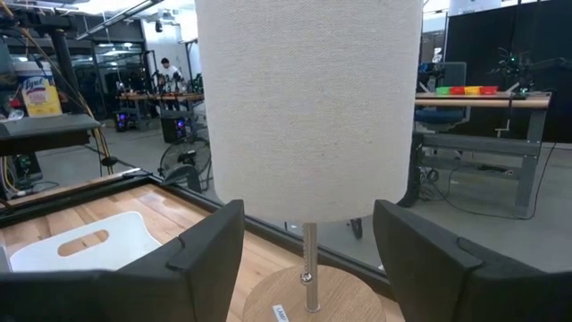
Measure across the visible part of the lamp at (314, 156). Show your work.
Real size ≈ 13.5 cm
Edges: (212, 156), (409, 156)
Size in the image = 409 − 212 = 197 px
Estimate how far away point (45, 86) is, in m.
1.056
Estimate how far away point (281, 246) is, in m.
0.457
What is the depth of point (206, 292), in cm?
6.7
